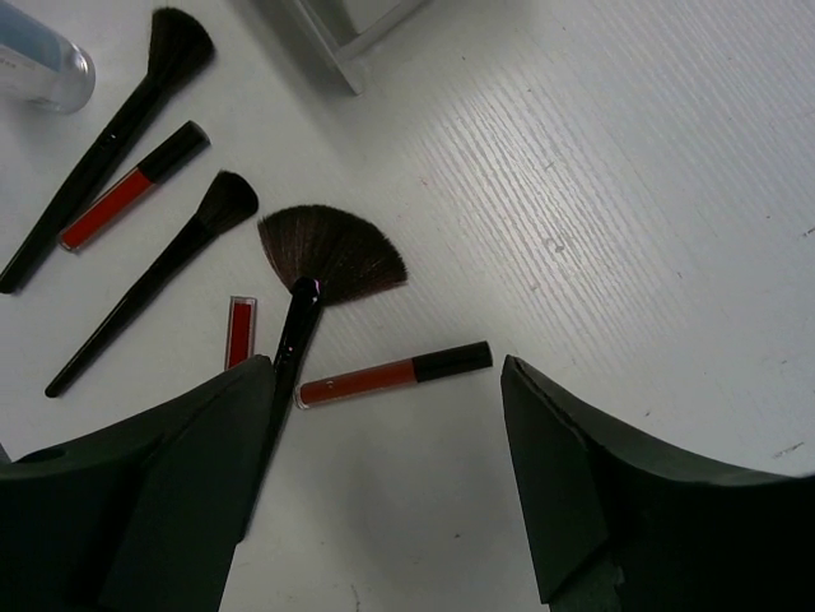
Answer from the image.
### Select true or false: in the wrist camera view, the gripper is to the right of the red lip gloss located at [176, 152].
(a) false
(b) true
(b) true

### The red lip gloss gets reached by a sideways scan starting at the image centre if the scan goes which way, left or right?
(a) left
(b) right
(a) left

